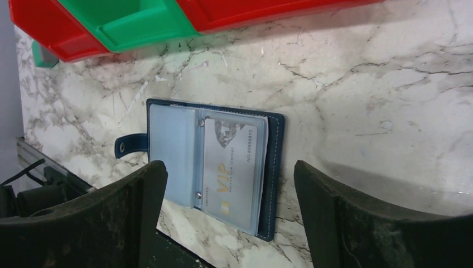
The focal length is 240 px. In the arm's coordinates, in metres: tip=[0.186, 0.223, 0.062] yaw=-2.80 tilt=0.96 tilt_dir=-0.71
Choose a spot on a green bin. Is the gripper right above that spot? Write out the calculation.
Green bin: at (130, 24)
Spot straight below the gripper: (261, 157)
Offset right in the picture ≈ -0.103 m
Offset up in the picture ≈ 0.108 m
Picture right, in the arm's axes = (cos(yaw), sin(yaw)) = (cos(-2.80), sin(-2.80)) = (-0.942, -0.335)
Picture up, in the arm's axes = (-sin(yaw), cos(yaw)) = (0.335, -0.942)
Move = offset right · picture right + offset up · picture up = -0.103 · (-0.942, -0.335) + 0.108 · (0.335, -0.942) = (0.133, -0.067) m
Target = tip + move = (0.186, 0.223) + (0.133, -0.067) = (0.319, 0.156) m
Distance to move = √(0.133² + (-0.067)²) = 0.149 m
Lined up (within 0.02 m)? 0.149 ≥ 0.02, so no
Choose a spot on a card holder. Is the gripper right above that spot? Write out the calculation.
Card holder: at (173, 140)
Spot straight below the gripper: (261, 157)
Offset right in the picture ≈ -0.097 m
Offset up in the picture ≈ 0.007 m
Picture right, in the arm's axes = (cos(yaw), sin(yaw)) = (cos(-2.80), sin(-2.80)) = (-0.942, -0.335)
Picture up, in the arm's axes = (-sin(yaw), cos(yaw)) = (0.335, -0.942)
Move = offset right · picture right + offset up · picture up = -0.097 · (-0.942, -0.335) + 0.007 · (0.335, -0.942) = (0.094, 0.026) m
Target = tip + move = (0.186, 0.223) + (0.094, 0.026) = (0.280, 0.249) m
Distance to move = √(0.094² + 0.026²) = 0.098 m
Lined up (within 0.02 m)? 0.098 ≥ 0.02, so no
